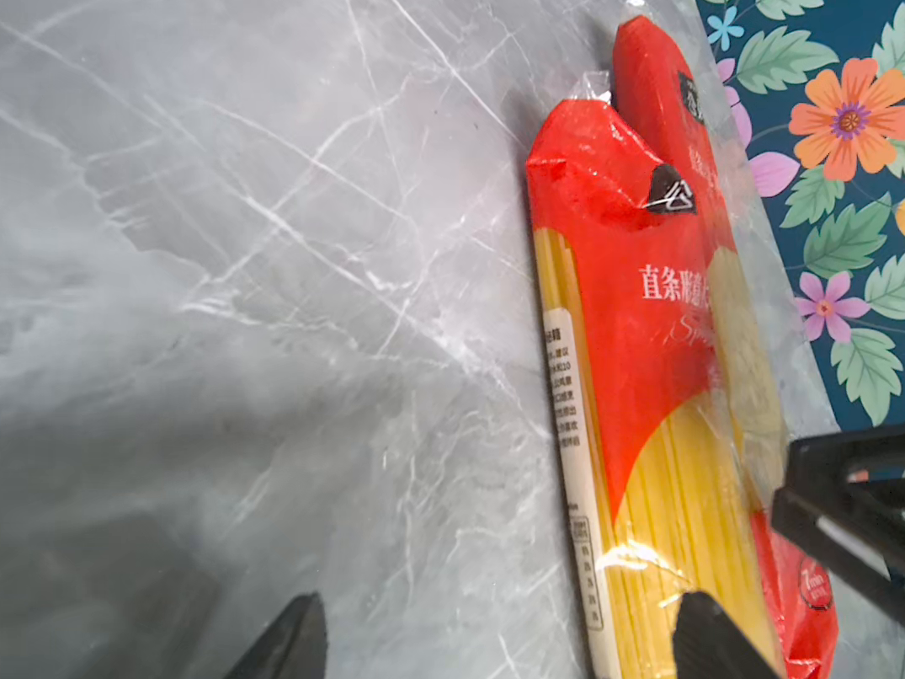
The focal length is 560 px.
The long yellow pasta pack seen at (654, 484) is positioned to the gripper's right.
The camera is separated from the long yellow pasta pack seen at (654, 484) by 0.18 meters.
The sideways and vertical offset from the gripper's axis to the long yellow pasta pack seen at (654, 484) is 0.05 meters to the right and 0.04 meters down.
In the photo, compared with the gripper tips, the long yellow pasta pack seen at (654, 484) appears higher.
